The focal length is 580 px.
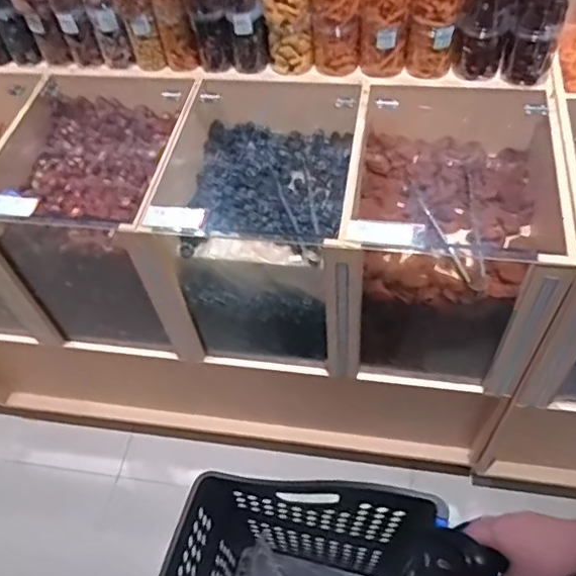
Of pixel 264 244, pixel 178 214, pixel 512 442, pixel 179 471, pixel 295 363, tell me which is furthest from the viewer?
pixel 179 471

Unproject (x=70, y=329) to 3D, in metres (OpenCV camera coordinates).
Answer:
(-0.474, 0.092, 1.259)

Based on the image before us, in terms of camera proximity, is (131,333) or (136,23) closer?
(136,23)

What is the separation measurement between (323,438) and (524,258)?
0.90m

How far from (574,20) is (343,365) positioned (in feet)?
3.08

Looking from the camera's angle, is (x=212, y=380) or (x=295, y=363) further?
(x=212, y=380)

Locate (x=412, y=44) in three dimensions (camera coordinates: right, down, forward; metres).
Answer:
(0.228, -0.443, 1.071)

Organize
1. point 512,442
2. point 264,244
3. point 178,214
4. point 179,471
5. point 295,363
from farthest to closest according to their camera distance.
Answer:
1. point 179,471
2. point 512,442
3. point 295,363
4. point 264,244
5. point 178,214

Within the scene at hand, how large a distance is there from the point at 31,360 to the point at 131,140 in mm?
724

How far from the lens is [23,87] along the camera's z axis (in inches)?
50.15

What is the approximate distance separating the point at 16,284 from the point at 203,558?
673 mm

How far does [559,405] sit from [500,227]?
380 millimetres

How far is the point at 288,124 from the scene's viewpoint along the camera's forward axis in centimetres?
126.0

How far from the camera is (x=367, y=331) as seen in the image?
112.5cm

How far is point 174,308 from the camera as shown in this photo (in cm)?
111.6

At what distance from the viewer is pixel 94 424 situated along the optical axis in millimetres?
1715

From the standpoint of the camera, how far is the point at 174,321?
1.14 m

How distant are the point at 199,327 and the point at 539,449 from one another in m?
0.91

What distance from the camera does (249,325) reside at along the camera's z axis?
3.738 ft

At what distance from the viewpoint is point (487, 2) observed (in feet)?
3.28

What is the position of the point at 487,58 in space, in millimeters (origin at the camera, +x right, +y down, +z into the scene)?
(364, -419, 1070)

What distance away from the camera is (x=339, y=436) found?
1.56 meters

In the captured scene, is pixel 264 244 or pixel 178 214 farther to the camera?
pixel 264 244
